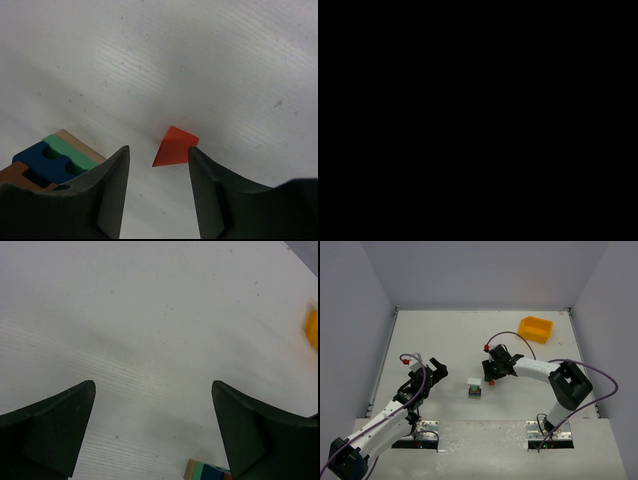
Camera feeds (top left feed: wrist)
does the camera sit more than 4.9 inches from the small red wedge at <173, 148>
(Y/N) Y.
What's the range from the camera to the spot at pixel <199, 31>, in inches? 5.5 inches.
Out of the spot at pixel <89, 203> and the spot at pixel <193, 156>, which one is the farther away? The spot at pixel <193, 156>.
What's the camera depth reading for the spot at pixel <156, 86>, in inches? 6.4 inches.
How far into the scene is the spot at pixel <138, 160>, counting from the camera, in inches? 7.7 inches.
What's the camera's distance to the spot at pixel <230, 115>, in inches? 6.1 inches.
